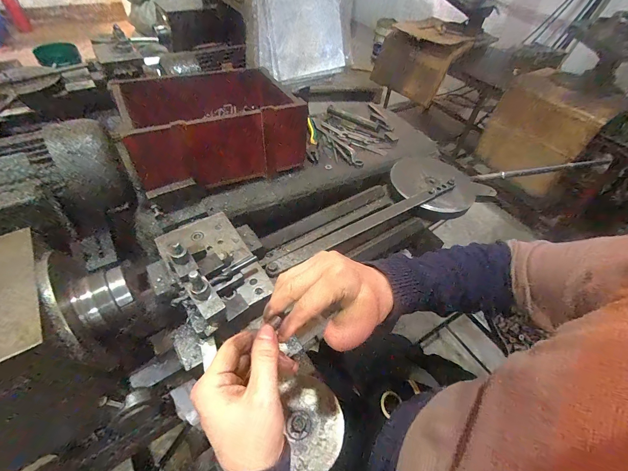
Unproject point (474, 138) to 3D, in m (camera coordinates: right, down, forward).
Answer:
(1.303, -0.785, 2.396)

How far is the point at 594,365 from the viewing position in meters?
0.192

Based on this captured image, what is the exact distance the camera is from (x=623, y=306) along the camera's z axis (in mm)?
214

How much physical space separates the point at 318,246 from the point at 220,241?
163mm

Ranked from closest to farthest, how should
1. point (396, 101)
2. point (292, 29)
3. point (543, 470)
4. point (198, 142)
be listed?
point (543, 470), point (198, 142), point (292, 29), point (396, 101)

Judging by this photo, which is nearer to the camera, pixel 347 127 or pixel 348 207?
pixel 348 207

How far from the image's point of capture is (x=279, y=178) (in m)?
0.681

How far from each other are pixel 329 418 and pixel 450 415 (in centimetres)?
13.1

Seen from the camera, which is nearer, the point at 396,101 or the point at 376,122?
the point at 376,122

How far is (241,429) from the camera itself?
203mm

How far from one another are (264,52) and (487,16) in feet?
6.650

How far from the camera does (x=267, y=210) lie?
66.4cm

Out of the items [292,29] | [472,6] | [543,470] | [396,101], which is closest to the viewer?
[543,470]

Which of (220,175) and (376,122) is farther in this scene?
(376,122)

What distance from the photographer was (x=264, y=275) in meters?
0.419

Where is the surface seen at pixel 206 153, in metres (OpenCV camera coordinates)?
(-0.220, -0.167, 0.602)

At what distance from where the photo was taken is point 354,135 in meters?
0.853

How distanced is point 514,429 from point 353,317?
13.5cm

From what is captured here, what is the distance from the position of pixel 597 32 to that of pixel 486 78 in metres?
0.901

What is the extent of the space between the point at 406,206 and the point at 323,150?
312 mm

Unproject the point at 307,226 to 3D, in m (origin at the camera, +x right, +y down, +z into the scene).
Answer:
(-0.013, -0.018, 0.592)

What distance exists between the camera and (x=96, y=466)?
34.8cm

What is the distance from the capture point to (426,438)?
300 mm
